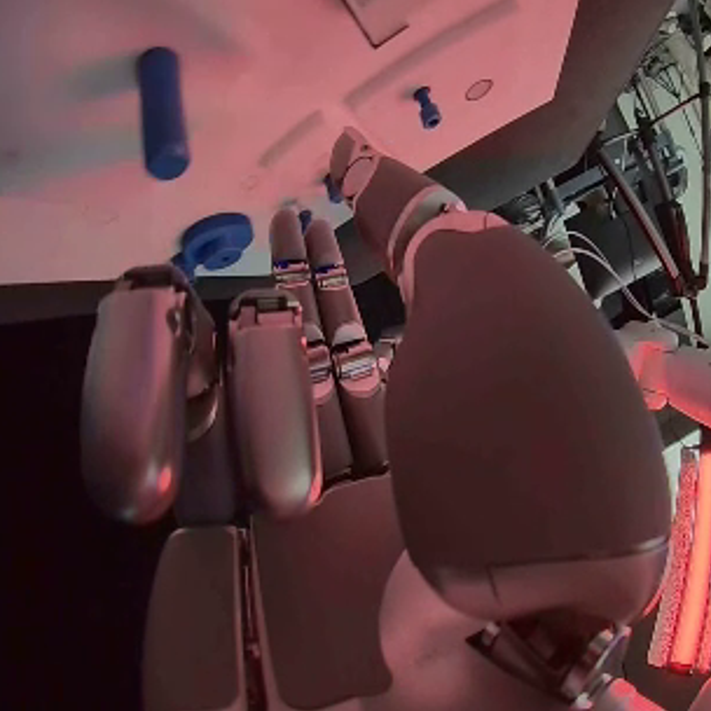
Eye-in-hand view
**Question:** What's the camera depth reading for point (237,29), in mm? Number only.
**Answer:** 96

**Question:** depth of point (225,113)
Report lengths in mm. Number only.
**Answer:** 137

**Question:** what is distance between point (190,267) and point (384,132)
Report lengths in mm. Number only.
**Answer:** 186

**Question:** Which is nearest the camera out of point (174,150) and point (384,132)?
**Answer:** point (174,150)

